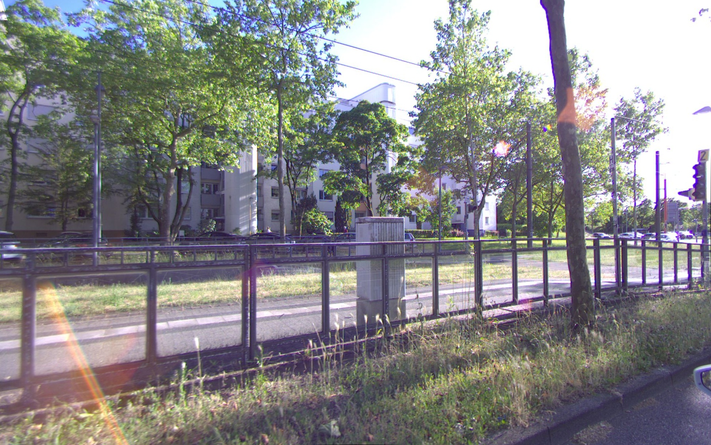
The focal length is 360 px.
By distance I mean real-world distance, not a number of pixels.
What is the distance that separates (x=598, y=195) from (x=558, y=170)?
50.4 m

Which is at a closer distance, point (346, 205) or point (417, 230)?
point (346, 205)

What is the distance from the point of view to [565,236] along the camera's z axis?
15.1 ft

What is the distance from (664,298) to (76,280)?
12720mm

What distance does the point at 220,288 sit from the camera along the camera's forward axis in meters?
8.34

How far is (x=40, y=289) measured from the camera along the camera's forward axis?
27.8ft

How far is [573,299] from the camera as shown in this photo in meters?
4.55

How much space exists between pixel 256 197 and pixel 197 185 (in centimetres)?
670

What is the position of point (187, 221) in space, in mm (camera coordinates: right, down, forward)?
(-18388, -407, 39346)

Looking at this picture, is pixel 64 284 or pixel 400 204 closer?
pixel 64 284

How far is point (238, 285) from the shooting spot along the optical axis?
864 centimetres

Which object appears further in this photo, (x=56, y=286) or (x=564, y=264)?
(x=56, y=286)

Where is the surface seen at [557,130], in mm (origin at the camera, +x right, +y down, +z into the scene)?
(2471, -1124, 4518)

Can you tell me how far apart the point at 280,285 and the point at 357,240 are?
5.29 m

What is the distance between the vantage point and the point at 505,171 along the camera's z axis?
37.6 m

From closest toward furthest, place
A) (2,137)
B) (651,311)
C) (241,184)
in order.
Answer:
1. (651,311)
2. (2,137)
3. (241,184)

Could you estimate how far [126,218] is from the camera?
1416 inches

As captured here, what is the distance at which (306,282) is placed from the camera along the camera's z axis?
947 centimetres

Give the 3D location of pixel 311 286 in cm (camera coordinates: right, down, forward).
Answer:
(-113, 141, 874)

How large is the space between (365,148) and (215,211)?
18947 millimetres

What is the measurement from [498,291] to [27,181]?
4041 centimetres

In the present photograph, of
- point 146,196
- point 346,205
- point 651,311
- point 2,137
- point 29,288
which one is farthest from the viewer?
point 346,205

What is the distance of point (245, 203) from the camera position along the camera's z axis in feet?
128
